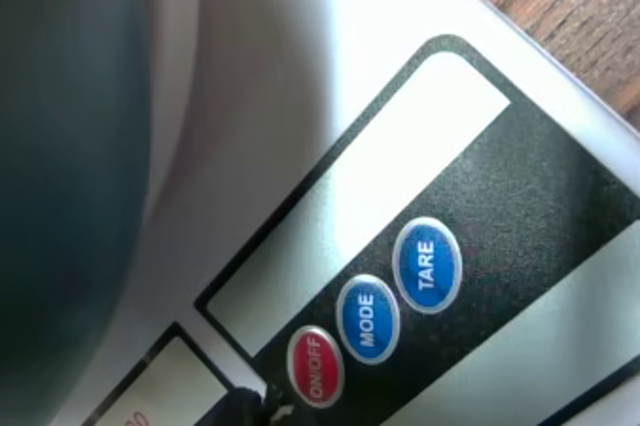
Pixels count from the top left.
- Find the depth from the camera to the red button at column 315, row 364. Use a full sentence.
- From the viewpoint of this photo, the red button at column 315, row 364 is 0.11 m away.
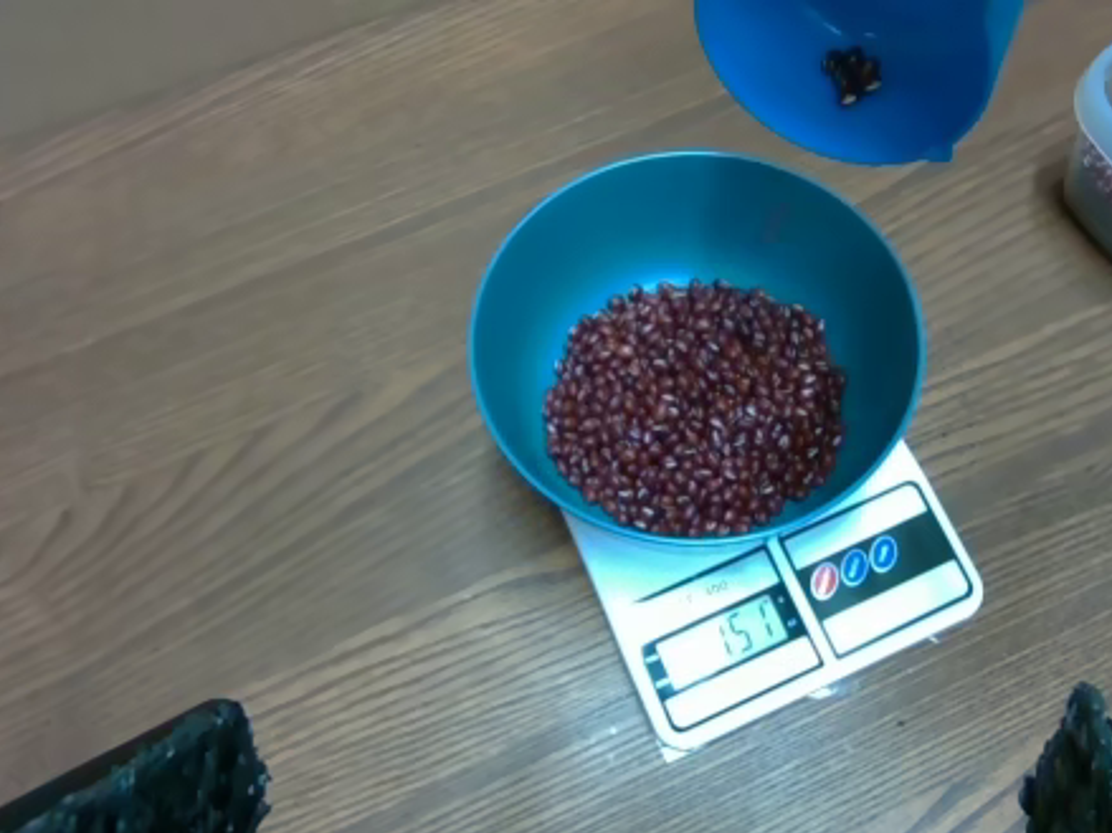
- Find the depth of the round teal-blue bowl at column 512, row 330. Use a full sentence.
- From the viewpoint of this photo, the round teal-blue bowl at column 512, row 330 is 0.33 m away.
